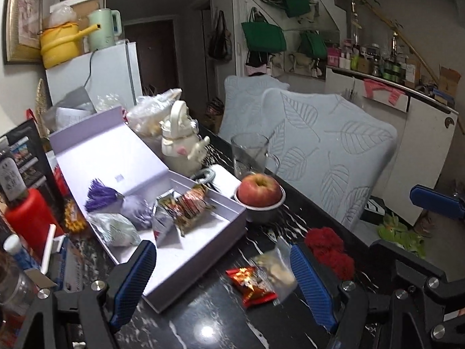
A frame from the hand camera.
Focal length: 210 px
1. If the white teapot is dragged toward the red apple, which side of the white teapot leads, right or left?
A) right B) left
A
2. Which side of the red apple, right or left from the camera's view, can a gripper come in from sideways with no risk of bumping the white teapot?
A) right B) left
A
